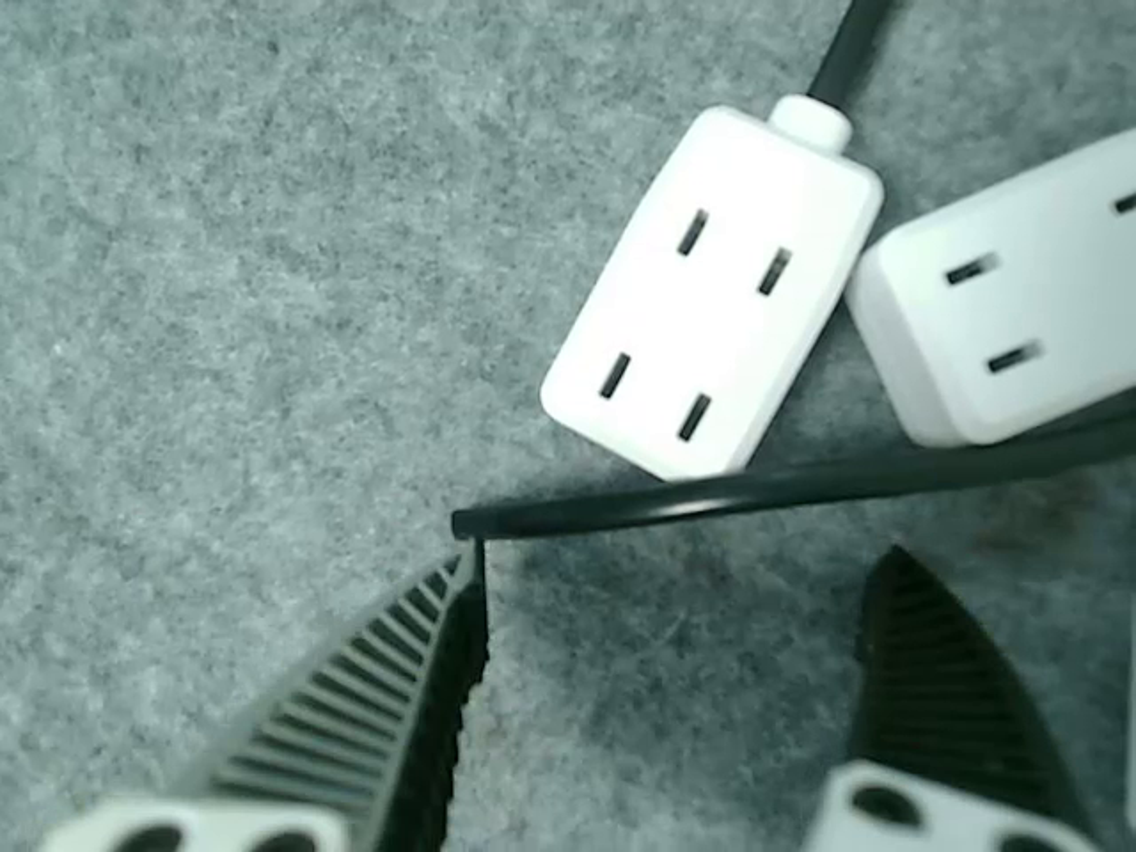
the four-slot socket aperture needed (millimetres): 30
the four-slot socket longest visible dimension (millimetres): 56
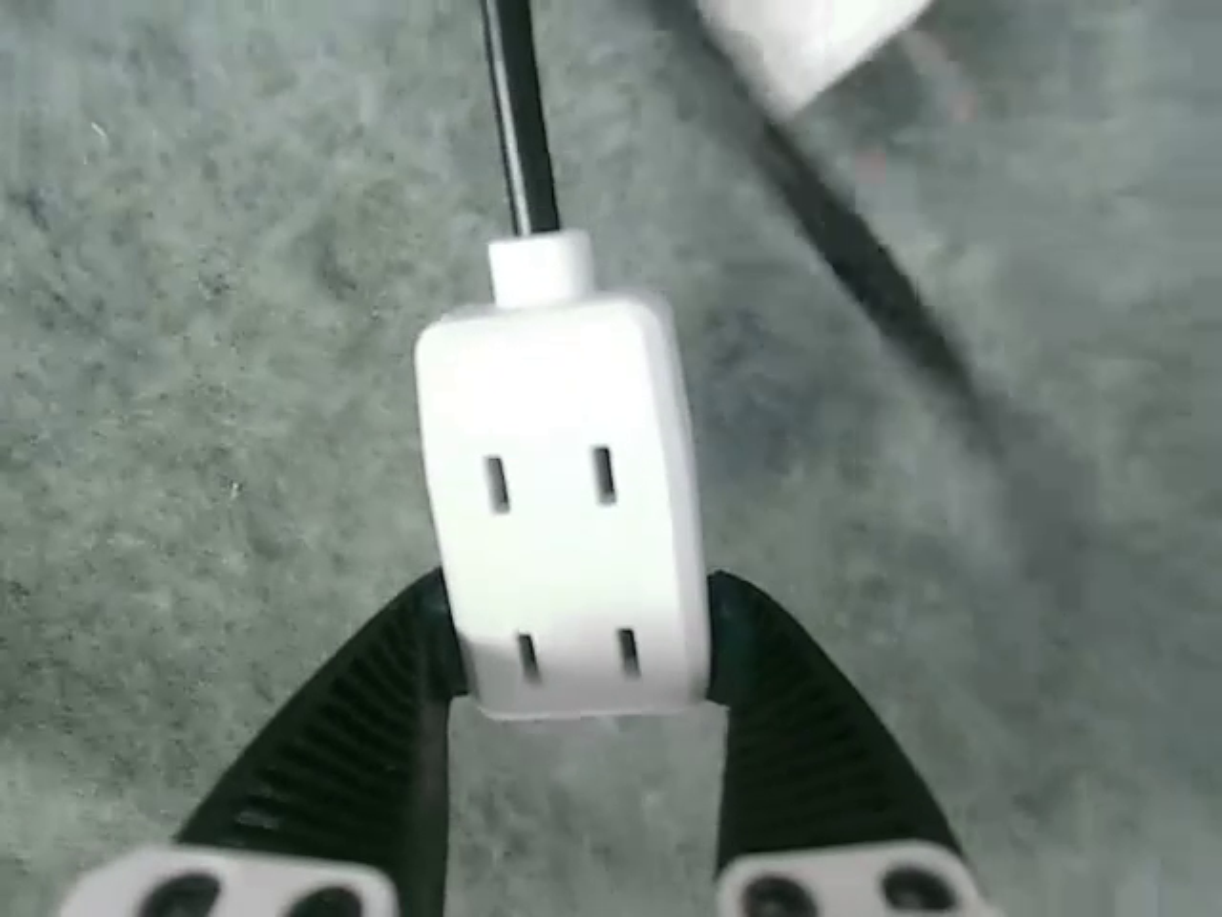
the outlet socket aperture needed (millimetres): 33
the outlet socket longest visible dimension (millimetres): 53
